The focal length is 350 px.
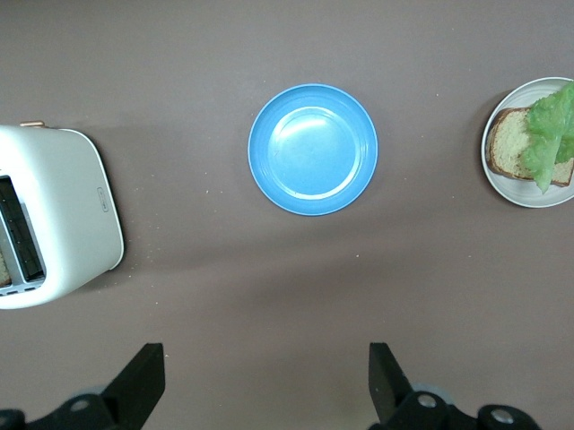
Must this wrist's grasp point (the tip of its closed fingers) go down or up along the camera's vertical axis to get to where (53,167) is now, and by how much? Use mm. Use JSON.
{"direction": "up", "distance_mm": 125}

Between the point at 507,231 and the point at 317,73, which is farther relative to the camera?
the point at 507,231

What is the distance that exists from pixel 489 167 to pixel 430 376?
38.5cm

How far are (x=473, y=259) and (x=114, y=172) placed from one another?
617mm

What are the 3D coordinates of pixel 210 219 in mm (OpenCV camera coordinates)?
(-132, 2, 574)

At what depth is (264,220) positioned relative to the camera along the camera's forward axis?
1.889 ft

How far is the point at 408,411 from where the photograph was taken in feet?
0.328

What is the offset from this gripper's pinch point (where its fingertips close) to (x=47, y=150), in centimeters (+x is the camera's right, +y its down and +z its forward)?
(-29.1, -14.8, 26.3)

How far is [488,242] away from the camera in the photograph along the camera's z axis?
23.13 inches

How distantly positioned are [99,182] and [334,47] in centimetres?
41.3

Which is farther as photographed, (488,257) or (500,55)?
(488,257)

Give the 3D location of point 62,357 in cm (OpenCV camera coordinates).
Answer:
(-40.6, 24.8, 61.4)

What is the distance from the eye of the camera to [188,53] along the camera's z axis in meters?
0.527

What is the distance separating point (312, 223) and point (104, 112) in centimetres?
37.4

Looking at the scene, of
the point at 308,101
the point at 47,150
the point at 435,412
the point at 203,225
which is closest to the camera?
the point at 435,412

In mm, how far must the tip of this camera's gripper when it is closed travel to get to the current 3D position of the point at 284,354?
489

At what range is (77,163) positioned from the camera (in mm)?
479

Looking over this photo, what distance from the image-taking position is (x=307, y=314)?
60.6 cm

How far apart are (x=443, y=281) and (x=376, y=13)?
44.8 centimetres

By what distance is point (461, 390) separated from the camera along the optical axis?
2.086 feet

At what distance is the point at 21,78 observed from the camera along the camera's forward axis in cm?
53.0

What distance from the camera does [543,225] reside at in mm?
584

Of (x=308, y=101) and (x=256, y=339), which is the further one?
(x=256, y=339)

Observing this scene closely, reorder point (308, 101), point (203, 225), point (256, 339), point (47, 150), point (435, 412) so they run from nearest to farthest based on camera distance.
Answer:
point (435, 412) → point (47, 150) → point (308, 101) → point (203, 225) → point (256, 339)

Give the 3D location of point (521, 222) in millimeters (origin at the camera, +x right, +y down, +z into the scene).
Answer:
(391, 6, 582)

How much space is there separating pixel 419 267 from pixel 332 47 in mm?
386

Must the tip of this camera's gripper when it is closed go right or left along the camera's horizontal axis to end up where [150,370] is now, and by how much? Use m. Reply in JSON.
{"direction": "left", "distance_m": 0.044}
